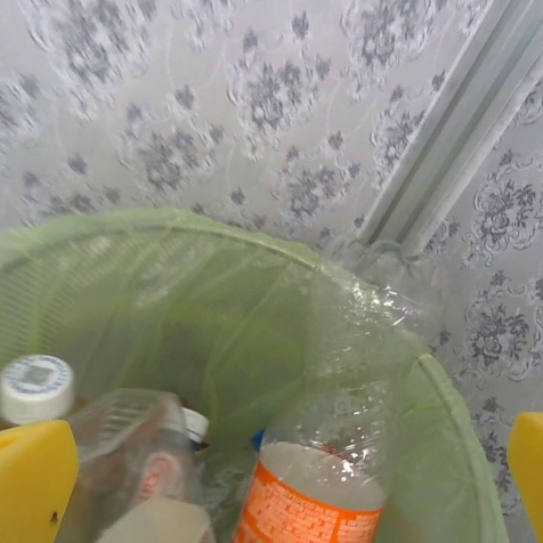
If this photo were mirrored left to right, would the part of the bin located at (150, 262) end up on the left half?

No.

Panning which way, right or left, would bring the white cap located at (35, 389) through the centre of the view before it exits?

Left.

